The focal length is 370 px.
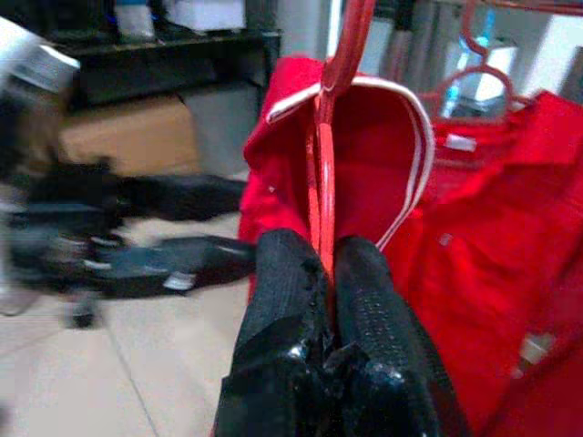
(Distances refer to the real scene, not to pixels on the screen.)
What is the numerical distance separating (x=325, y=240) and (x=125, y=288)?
0.108 m

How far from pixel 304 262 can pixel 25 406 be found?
42.11 inches

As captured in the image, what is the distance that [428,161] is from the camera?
0.115 meters

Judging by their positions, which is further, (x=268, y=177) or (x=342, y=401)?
(x=268, y=177)

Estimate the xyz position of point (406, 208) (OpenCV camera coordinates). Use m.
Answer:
(0.038, -0.002, 0.122)

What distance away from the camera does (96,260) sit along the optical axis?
0.515 feet

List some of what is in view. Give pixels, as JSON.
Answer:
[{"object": "red hanger", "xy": [325, 174]}]

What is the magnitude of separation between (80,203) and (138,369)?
88.7 centimetres

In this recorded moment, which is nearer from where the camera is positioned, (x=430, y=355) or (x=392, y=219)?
(x=430, y=355)

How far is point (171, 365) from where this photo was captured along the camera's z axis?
913mm

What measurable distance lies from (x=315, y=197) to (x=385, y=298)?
3.9 cm

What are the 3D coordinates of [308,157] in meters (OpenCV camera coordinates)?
(0.005, -0.016, 0.104)

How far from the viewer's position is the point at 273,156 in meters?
0.117

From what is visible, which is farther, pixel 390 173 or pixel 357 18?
pixel 390 173

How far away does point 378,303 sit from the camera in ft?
0.215

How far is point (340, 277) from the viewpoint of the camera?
0.077 metres

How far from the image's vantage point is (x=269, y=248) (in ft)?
0.262

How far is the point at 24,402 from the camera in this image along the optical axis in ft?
2.798
